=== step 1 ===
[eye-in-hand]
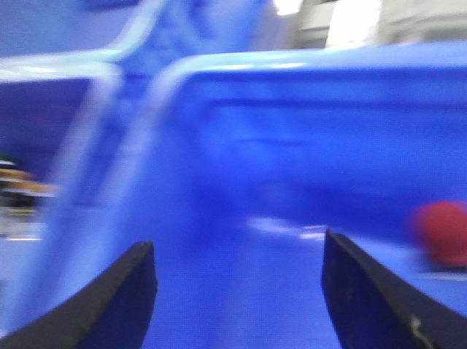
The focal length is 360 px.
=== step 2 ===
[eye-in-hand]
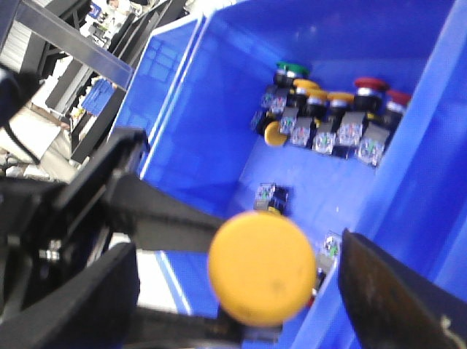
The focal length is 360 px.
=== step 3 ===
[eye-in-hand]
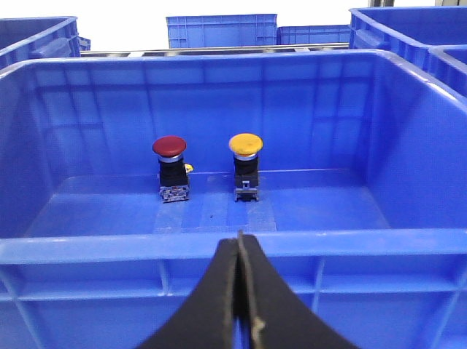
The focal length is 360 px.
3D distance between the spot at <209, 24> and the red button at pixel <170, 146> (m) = 0.864
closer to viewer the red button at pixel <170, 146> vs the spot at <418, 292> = spot at <418, 292>
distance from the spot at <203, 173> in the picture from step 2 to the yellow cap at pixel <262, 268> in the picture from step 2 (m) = 0.463
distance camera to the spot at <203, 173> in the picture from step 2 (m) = 0.585
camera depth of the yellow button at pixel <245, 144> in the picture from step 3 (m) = 0.394
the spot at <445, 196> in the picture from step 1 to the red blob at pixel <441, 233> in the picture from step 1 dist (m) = 0.084
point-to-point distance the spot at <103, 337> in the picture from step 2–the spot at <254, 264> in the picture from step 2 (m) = 0.055
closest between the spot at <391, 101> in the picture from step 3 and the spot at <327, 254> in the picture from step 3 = spot at <327, 254> in the picture from step 3
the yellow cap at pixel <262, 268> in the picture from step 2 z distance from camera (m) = 0.127
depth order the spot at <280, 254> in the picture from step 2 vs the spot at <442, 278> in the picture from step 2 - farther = spot at <442, 278> in the picture from step 2
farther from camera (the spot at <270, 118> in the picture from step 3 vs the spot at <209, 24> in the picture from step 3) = spot at <209, 24> in the picture from step 3
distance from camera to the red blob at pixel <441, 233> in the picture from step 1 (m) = 0.198
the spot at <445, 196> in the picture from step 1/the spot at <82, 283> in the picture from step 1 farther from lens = spot at <445, 196> in the picture from step 1
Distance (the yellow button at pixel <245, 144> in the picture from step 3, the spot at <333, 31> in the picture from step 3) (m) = 1.115
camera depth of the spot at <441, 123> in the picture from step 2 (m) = 0.183
